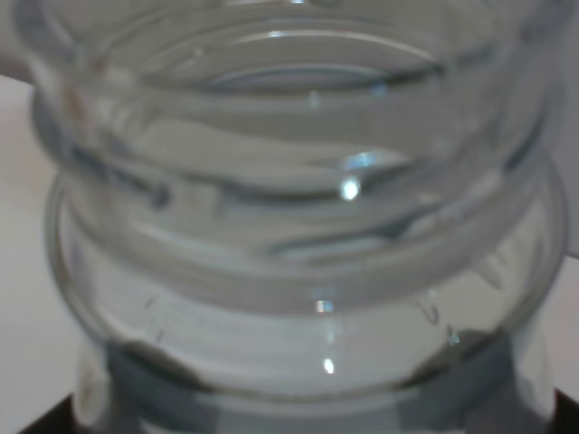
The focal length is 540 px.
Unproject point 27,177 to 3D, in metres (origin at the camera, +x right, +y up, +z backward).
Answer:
(-0.171, 0.028, -0.362)

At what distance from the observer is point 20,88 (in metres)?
0.424

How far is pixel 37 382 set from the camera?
272 mm

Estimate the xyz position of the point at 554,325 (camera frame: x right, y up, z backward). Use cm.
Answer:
(15.5, -6.2, -32.1)

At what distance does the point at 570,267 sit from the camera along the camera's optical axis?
0.348 metres

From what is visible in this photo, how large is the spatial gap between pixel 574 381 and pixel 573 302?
0.052 metres

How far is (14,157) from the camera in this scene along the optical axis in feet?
1.221

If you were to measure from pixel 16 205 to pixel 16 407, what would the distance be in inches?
5.30

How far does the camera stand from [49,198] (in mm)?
347

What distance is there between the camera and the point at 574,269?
1.133 ft

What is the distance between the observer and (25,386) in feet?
0.887

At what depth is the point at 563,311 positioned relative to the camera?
1.078 feet

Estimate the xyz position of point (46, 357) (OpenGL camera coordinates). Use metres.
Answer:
(-0.123, -0.070, -0.281)

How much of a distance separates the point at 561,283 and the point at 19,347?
313 millimetres

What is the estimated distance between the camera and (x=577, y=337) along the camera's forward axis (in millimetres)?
321
